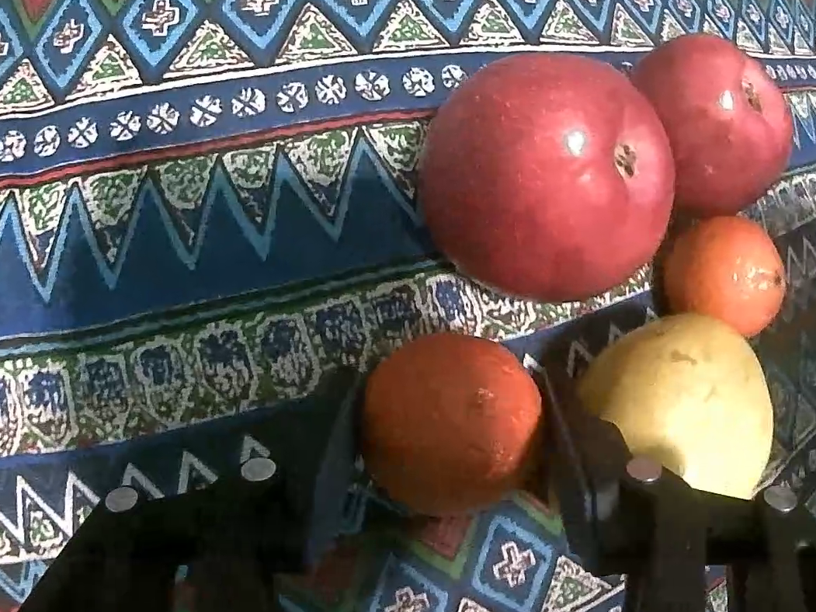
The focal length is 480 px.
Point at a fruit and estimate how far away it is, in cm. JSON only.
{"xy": [547, 168], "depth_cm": 10.1}
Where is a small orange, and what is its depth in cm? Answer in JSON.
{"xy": [723, 266], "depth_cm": 14.2}
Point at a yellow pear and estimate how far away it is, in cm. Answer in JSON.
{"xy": [681, 385], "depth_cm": 9.9}
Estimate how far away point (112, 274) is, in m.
0.111
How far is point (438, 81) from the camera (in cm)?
16.2
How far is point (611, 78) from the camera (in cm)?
11.1
